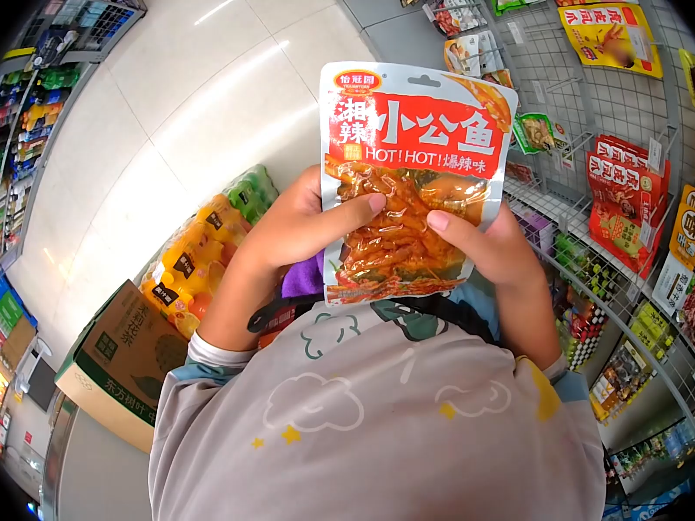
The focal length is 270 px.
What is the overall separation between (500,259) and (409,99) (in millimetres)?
145

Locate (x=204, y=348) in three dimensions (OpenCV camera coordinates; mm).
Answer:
(-176, 108, 280)

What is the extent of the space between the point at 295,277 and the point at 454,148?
180 millimetres

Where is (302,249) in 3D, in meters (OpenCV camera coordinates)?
(-0.033, -0.008, 0.197)

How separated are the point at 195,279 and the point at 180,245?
83mm

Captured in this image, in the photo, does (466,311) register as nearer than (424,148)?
No

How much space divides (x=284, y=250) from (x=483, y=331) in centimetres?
23.7

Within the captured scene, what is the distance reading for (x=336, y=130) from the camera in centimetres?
18.5

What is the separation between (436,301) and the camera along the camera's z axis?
0.956 feet

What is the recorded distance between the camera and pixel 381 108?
16.5 centimetres

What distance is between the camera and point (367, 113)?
0.17m

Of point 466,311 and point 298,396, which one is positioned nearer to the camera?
point 298,396

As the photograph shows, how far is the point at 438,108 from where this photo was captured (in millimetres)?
163

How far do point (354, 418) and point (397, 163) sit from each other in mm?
204

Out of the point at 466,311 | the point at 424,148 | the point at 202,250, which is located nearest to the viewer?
the point at 424,148

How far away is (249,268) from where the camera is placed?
0.23 meters

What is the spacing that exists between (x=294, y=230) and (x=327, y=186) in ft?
0.14

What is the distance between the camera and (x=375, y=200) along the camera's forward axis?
0.20 m

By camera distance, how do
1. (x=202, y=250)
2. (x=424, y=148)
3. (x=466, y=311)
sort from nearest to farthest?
(x=424, y=148), (x=466, y=311), (x=202, y=250)

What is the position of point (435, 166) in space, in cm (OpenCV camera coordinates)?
(6.8, -7.3, 19.0)

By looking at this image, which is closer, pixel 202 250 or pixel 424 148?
pixel 424 148

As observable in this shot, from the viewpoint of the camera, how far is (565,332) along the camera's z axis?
1025 millimetres

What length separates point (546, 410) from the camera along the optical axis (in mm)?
175
